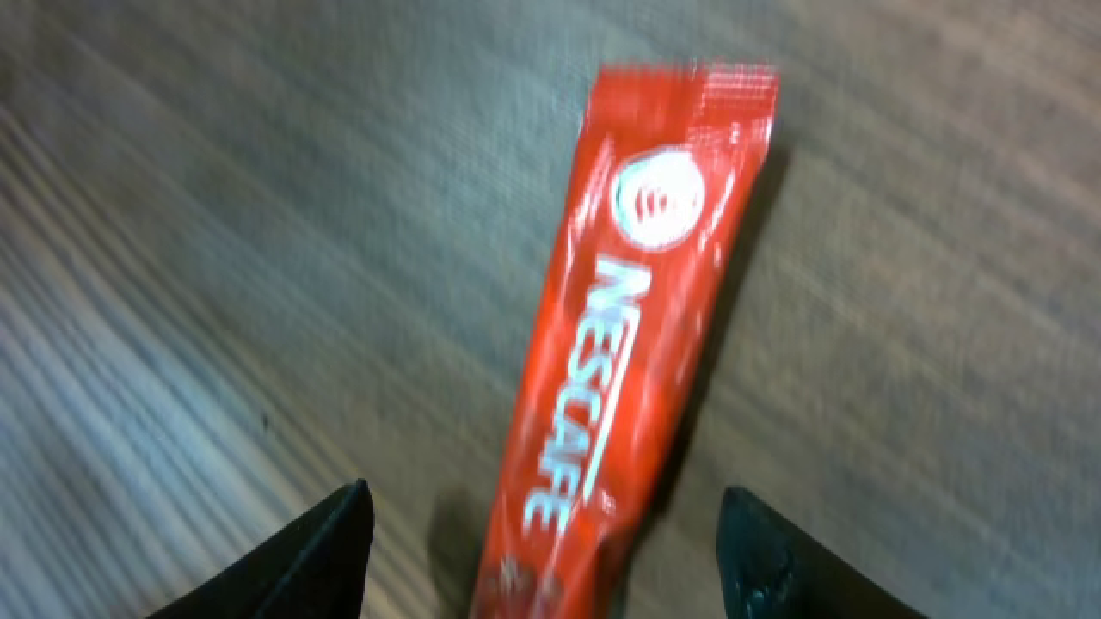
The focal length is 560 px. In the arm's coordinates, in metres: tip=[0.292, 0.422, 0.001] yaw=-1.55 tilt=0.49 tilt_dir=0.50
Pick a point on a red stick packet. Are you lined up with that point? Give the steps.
Red stick packet: at (678, 121)
Where the gripper would land: (544, 511)
Offset right in the image ≈ 0.021 m
Offset up in the image ≈ 0.067 m
Image right, in the arm's axes = (cos(yaw), sin(yaw)) = (cos(-1.55), sin(-1.55)) = (0.021, -1.000)
Image up, in the arm's axes = (-sin(yaw), cos(yaw)) = (1.000, 0.021)
Move = offset right × image right + offset up × image up = 0.021 × (0.021, -1.000) + 0.067 × (1.000, 0.021) = (0.067, -0.020) m
Goal = tip + move = (0.292, 0.422) + (0.067, -0.020) = (0.359, 0.402) m
Length of the move = √(0.067² + (-0.020)²) = 0.070 m
Lined up (within 0.02 m)? 0.070 ≥ 0.02, so no
